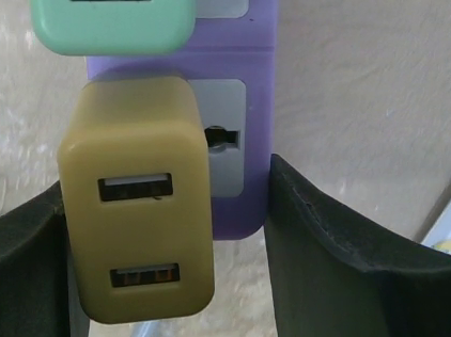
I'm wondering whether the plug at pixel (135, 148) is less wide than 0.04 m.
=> yes
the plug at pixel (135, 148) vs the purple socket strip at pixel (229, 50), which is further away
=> The farther one is the purple socket strip.
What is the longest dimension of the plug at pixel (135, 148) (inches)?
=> I'd put the plug at pixel (135, 148) at 2.0 in.
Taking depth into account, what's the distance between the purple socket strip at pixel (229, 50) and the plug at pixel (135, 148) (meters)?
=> About 0.039 m apart.
